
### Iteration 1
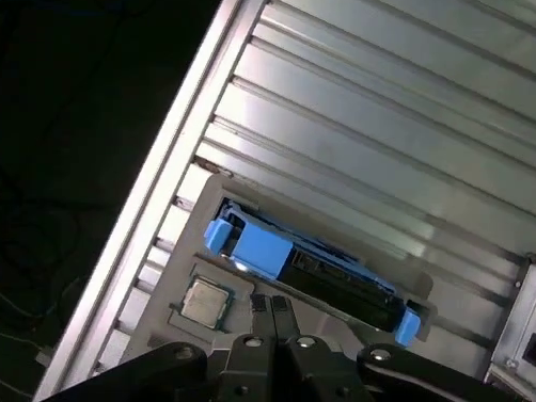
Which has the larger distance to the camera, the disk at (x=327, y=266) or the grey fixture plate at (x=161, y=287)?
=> Of the disk at (x=327, y=266) and the grey fixture plate at (x=161, y=287), the one with the larger depth is the grey fixture plate.

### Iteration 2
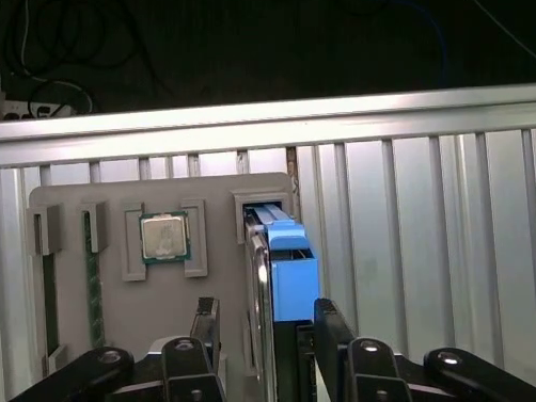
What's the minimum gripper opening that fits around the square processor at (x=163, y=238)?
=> In reality, the square processor at (x=163, y=238) is 3.6 centimetres wide.
